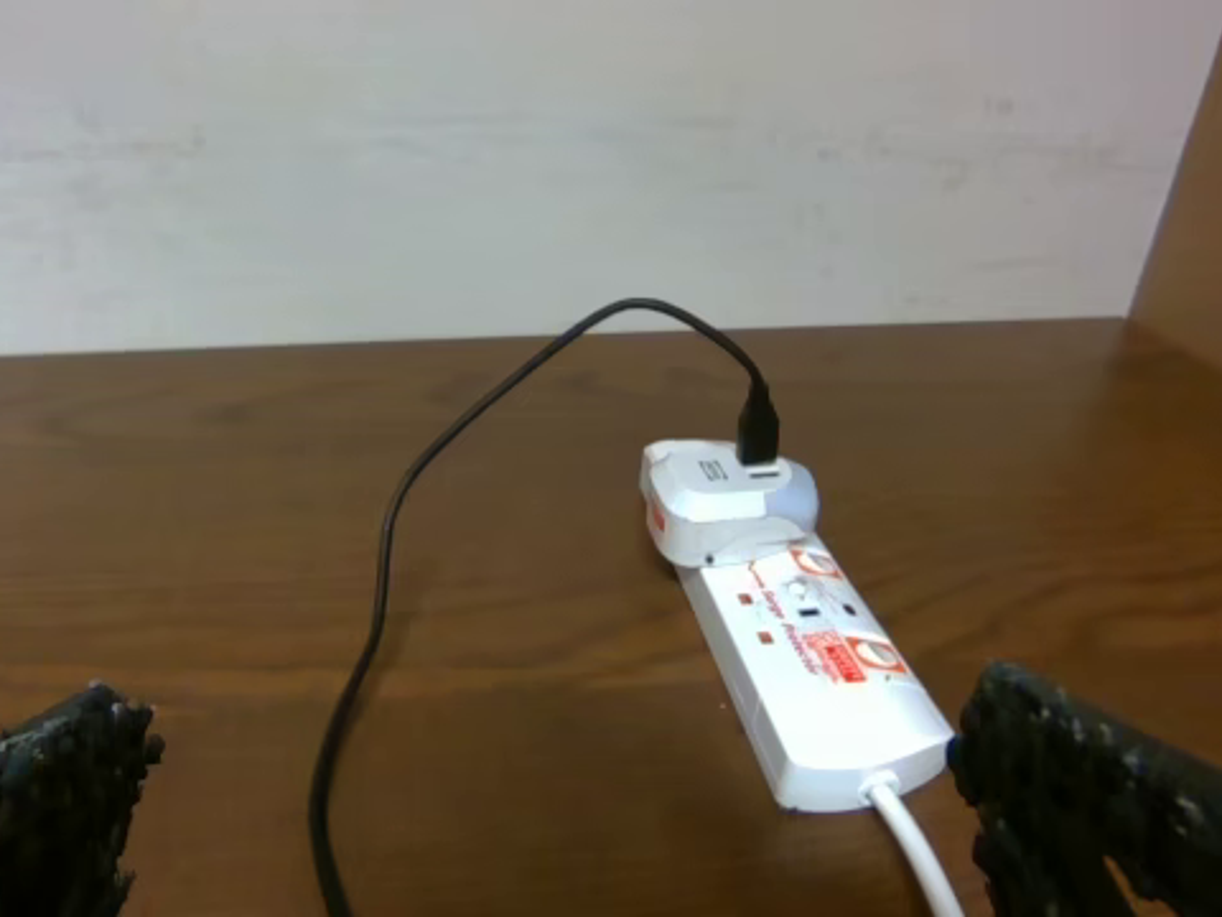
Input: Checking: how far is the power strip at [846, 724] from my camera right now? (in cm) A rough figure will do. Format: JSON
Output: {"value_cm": 28}
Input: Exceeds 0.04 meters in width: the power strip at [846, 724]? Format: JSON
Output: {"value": true}
